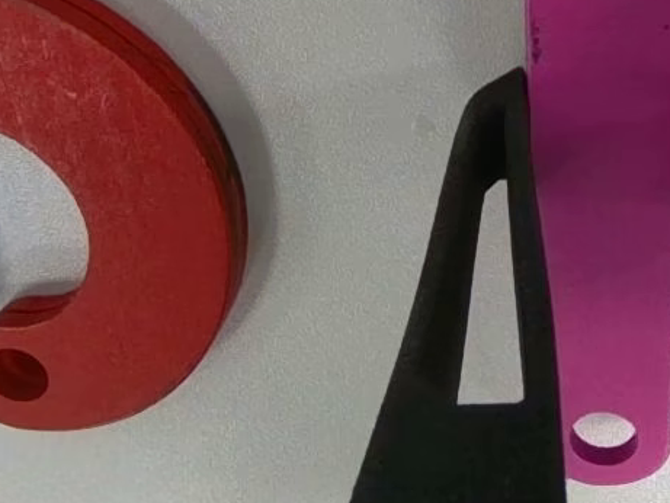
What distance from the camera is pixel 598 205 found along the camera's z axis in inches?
4.38

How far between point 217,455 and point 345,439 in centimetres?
2.2

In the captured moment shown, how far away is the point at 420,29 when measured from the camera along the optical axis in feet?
0.398

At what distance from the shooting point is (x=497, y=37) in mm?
119

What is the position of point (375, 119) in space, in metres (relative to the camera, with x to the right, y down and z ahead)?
(0.006, -0.018, 0.130)

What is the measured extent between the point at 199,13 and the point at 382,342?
5.6 centimetres

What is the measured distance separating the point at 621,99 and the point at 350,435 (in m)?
0.078

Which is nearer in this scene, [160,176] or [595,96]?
[595,96]

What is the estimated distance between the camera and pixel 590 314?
0.119 metres

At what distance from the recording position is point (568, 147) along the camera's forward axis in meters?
0.108

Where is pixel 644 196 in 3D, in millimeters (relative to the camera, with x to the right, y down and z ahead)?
(37, -6, 109)

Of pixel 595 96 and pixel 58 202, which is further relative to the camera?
pixel 58 202

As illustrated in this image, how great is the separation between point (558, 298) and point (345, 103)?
0.129 feet

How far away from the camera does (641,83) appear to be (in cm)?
10.2

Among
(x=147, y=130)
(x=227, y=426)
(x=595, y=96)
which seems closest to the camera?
(x=595, y=96)

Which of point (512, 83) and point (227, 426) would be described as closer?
point (512, 83)

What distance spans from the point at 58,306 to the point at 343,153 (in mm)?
50

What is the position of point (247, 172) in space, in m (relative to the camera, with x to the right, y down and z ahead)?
(-0.012, -0.011, 0.138)

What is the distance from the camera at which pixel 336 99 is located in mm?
129

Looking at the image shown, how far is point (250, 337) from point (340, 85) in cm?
4.5

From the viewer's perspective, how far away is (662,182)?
0.108 metres

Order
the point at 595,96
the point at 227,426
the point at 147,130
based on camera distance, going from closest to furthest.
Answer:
the point at 595,96, the point at 147,130, the point at 227,426

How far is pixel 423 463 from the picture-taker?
7.7 centimetres
